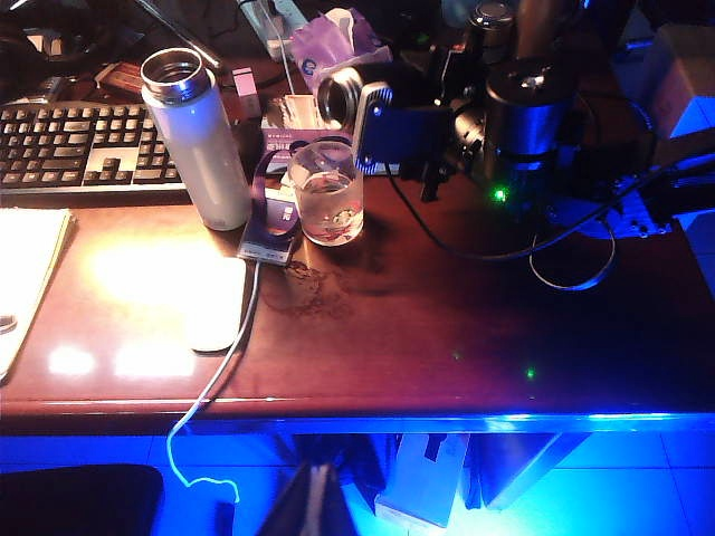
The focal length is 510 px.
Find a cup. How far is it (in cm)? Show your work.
Pixel: (329, 197)
Edge pixels: (315, 140), (342, 244)
Apparent size = sqrt((342 - 315)^2 + (244 - 140)^2) = 107 px
Physical size: about 11.6 cm
Depth = focal length * physical size / apparent size = 510 * 11.6 / 107 = 55.3 cm
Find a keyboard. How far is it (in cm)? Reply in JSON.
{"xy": [78, 151], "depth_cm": 63.8}
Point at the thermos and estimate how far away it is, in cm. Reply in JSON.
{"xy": [203, 145], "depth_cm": 49.1}
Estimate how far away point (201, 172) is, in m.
0.517
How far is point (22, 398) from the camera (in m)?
0.492
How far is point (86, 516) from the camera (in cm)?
68.2
